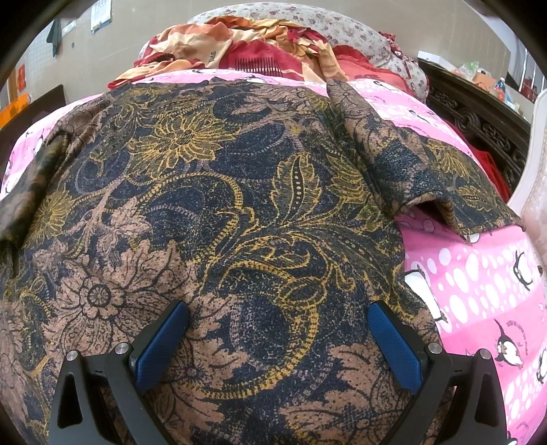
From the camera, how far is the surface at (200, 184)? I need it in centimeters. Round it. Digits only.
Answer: 13
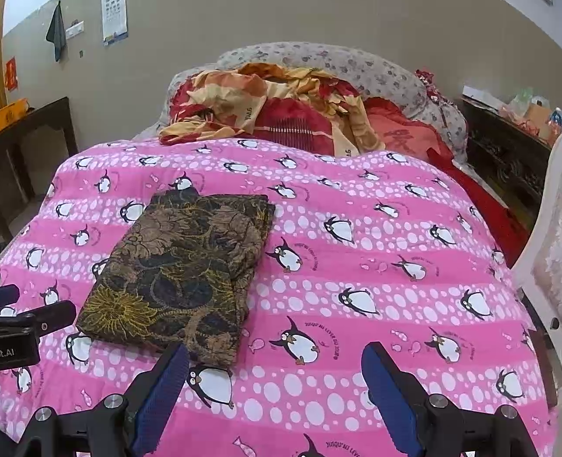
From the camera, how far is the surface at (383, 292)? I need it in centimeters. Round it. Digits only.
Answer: 35
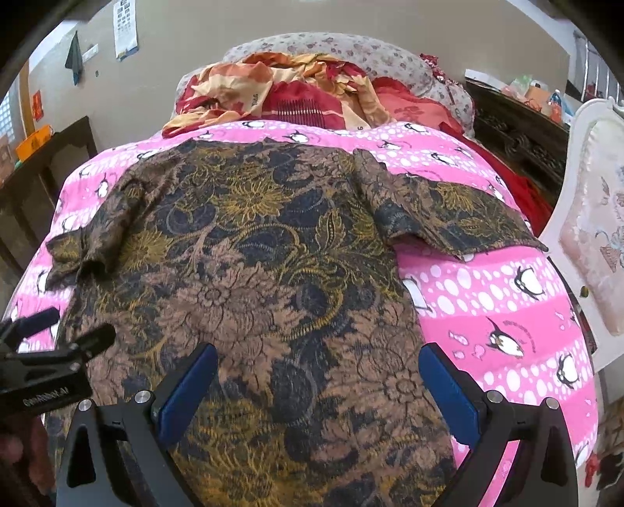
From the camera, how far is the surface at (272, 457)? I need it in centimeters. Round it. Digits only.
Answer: 13
